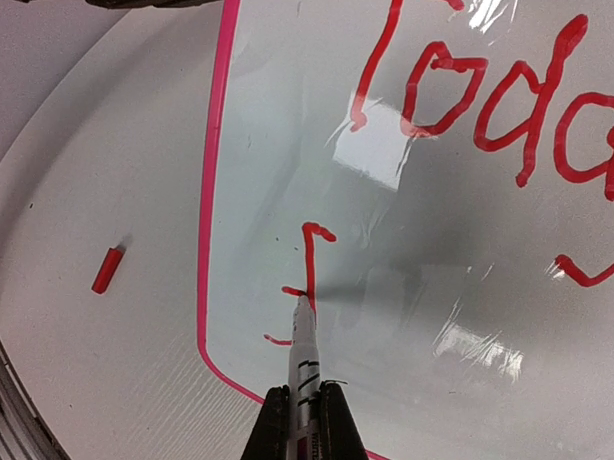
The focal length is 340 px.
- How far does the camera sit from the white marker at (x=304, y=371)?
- ~98 millimeters
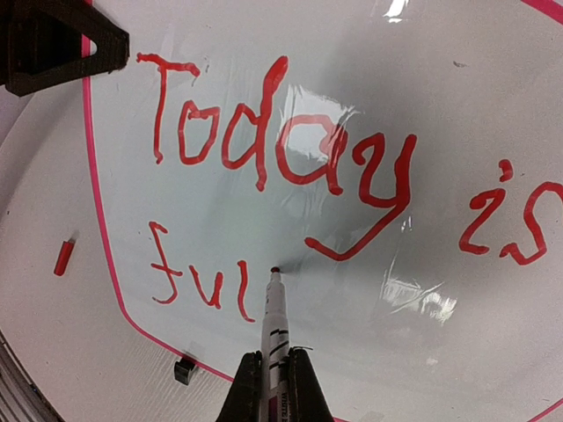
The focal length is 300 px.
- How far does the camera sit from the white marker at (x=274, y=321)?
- ~106 millimeters
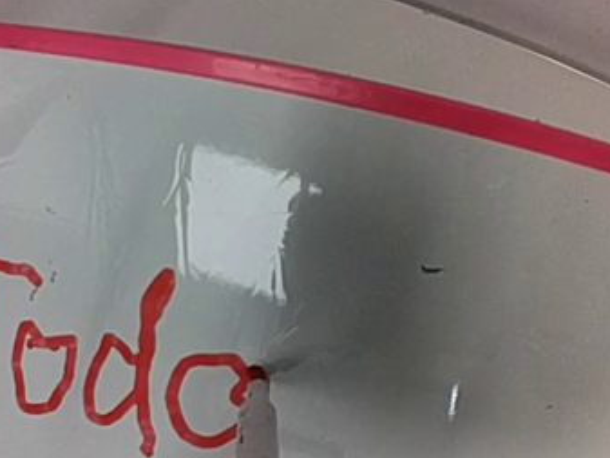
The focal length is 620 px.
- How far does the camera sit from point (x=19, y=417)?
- ~159 millimeters
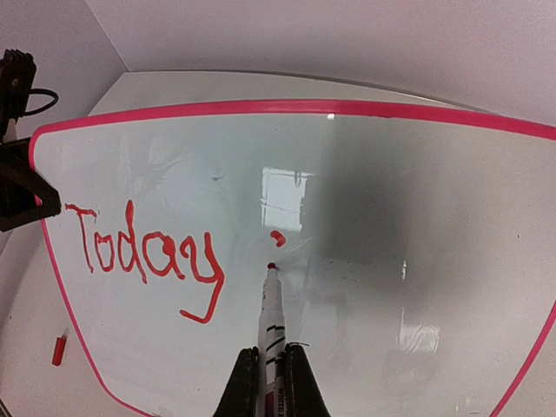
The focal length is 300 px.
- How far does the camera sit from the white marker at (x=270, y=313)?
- ~111 millimeters
